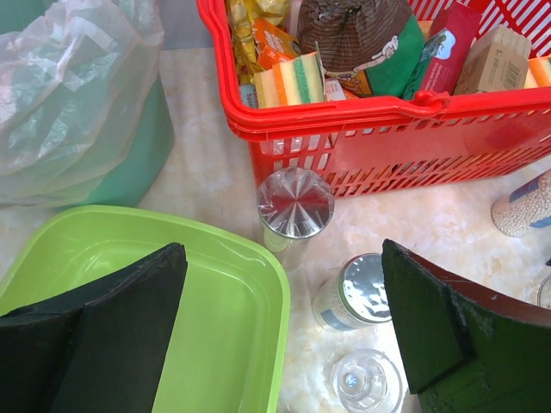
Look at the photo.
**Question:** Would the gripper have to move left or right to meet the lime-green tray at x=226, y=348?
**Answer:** The lime-green tray at x=226, y=348? left.

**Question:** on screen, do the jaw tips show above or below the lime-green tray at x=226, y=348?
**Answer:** The jaw tips appear above the lime-green tray at x=226, y=348 in the camera image.

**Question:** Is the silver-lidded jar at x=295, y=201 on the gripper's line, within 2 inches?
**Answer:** No

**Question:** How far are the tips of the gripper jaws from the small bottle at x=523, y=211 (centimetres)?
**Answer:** Approximately 41.5 centimetres.

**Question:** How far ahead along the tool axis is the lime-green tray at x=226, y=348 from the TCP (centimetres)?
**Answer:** 4.0 centimetres from the fingertips.

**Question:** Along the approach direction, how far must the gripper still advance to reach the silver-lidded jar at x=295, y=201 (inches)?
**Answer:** I'd say 4.4 inches.

